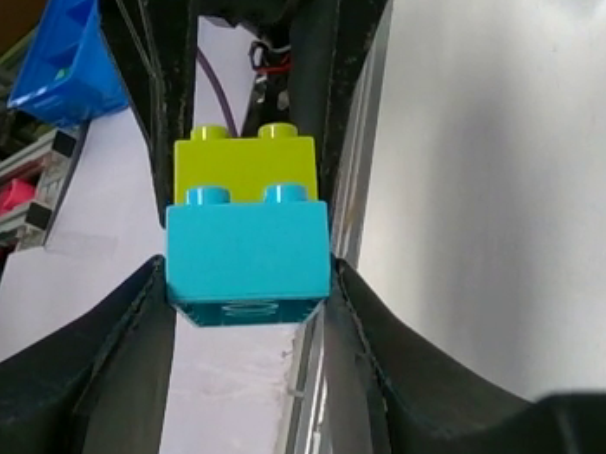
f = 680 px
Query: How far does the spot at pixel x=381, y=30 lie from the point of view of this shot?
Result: Approx. 52.4 centimetres
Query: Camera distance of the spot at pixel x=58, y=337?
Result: Approx. 9.9 centimetres
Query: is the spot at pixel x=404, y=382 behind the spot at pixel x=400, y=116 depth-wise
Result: No
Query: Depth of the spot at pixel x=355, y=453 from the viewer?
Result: Approx. 9.8 centimetres
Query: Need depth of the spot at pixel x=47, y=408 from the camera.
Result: Approx. 7.0 centimetres
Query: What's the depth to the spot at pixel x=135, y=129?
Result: Approx. 79.7 centimetres
